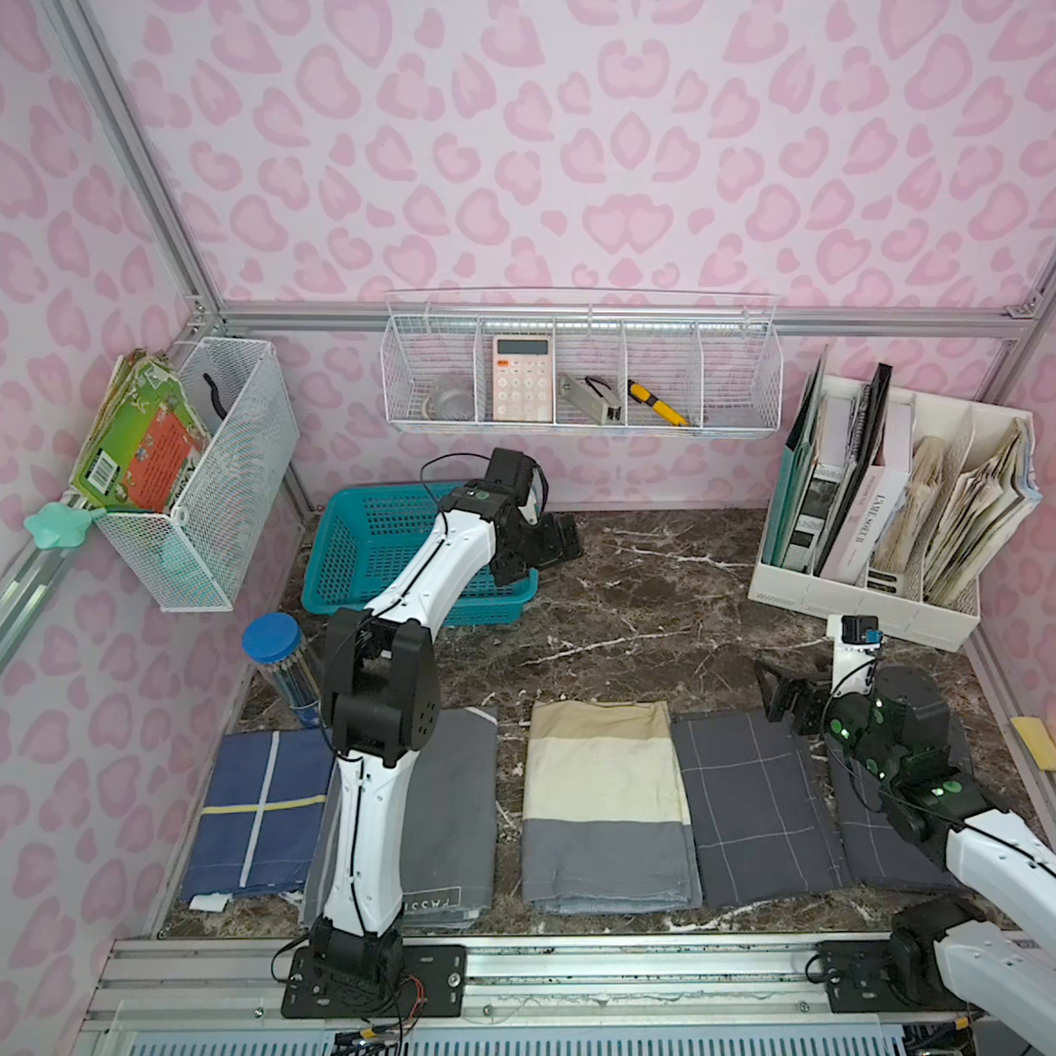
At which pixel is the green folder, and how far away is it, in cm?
(795, 466), 89.4 cm
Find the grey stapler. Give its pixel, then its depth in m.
(597, 404), 0.913 m
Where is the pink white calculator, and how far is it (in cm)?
(522, 393), 96.8 cm
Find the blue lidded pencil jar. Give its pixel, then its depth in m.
(273, 642), 0.808 m
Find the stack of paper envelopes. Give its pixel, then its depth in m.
(974, 516), 0.937 m
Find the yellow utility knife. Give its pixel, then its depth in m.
(670, 415), 0.990 m
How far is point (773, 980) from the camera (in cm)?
75.8
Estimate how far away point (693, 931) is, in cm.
78.6
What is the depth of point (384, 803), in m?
0.61
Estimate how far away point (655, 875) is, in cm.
80.5
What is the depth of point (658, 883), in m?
0.80
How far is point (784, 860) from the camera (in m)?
0.82
